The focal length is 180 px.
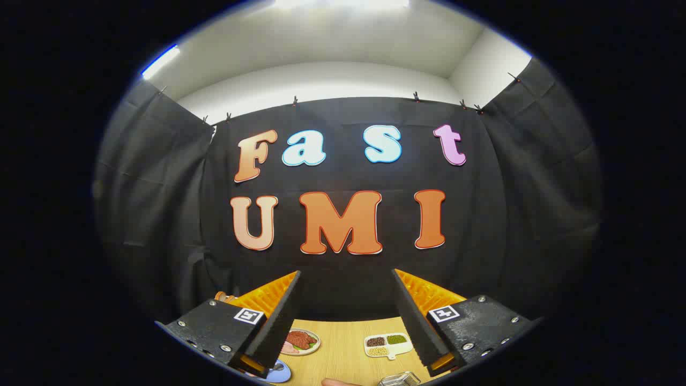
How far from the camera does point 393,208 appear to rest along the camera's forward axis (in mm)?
733

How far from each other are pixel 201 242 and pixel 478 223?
154.8 centimetres

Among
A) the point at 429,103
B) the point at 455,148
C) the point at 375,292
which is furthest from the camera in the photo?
the point at 429,103

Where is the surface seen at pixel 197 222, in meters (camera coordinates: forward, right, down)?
(0.767, -0.913, 0.157)

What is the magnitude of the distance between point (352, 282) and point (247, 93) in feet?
5.468

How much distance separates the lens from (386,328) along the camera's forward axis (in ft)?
1.695

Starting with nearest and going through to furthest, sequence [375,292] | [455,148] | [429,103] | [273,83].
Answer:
[375,292] → [455,148] → [429,103] → [273,83]

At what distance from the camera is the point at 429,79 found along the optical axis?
1.037 metres

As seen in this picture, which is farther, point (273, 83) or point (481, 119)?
point (273, 83)

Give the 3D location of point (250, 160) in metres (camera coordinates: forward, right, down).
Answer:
(0.831, -0.530, -0.251)

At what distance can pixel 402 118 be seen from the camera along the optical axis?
32.62 inches

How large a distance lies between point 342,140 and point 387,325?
39.14 inches

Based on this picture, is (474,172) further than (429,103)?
No

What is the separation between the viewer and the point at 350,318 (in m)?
0.668

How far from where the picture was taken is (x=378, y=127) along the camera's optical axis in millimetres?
815

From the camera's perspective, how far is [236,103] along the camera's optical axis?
0.978 meters

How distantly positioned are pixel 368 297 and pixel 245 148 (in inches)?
43.39

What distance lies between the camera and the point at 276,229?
0.760 meters

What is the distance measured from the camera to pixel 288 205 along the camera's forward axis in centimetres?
76.8

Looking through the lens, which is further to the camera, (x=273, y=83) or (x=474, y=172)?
(x=273, y=83)

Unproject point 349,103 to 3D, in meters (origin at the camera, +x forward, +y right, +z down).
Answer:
(0.864, 0.007, -0.632)

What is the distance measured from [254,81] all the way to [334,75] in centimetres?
73.2

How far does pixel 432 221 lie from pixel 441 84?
4.530ft
